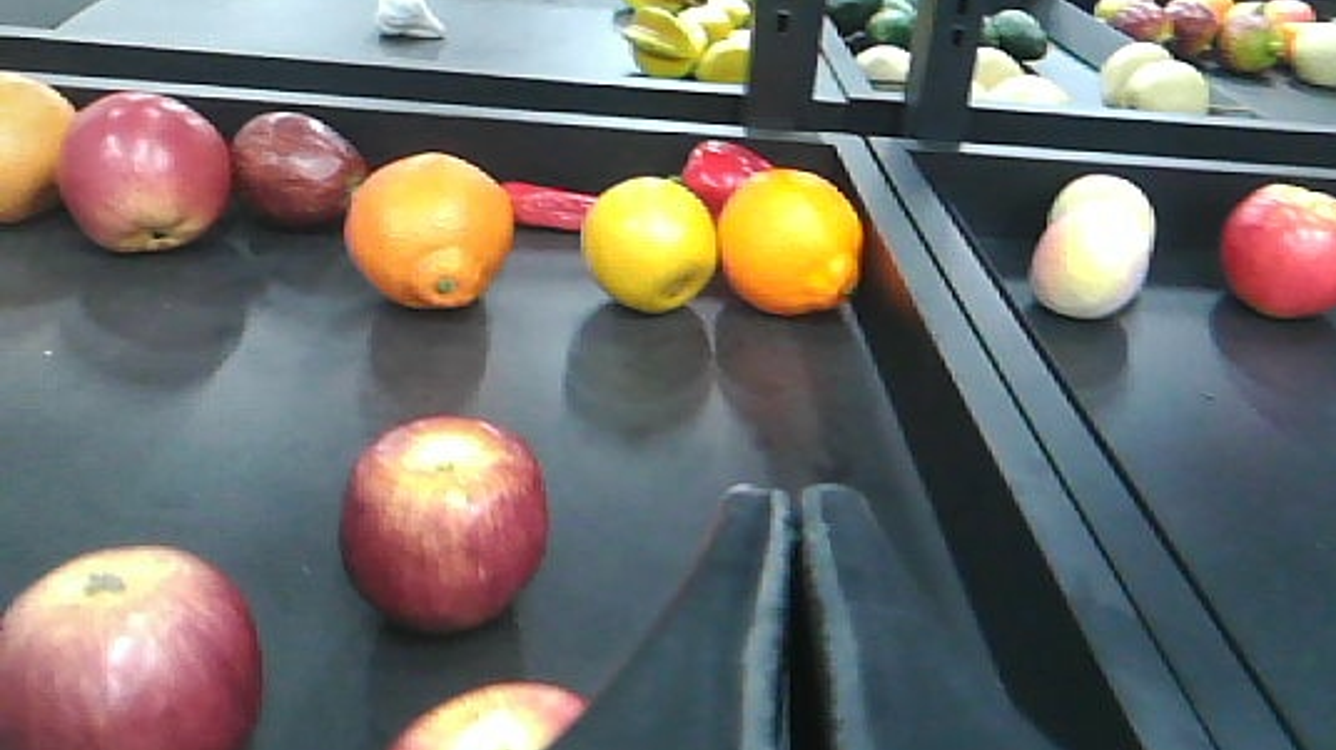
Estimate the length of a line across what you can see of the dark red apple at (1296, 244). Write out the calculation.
Real size ≈ 9.5 cm
Edges: (1296, 185), (1296, 317)
Apparent size = 317 - 185 = 132 px
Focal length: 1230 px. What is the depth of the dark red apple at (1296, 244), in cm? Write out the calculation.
Distance = focal length × real size / apparent size = 1230 × 9.5 / 132 = 88.5 cm
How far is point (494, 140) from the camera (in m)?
0.890
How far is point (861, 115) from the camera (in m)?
1.028
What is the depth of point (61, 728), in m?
0.368
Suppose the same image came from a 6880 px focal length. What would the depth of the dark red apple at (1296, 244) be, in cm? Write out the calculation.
Distance = focal length × real size / apparent size = 6880 × 9.5 / 132 = 495.2 cm
